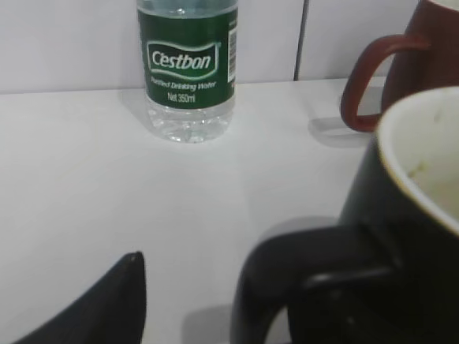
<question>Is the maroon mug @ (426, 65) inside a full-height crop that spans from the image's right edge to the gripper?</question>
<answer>Yes</answer>
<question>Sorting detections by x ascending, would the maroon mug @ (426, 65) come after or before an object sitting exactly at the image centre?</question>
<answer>After</answer>
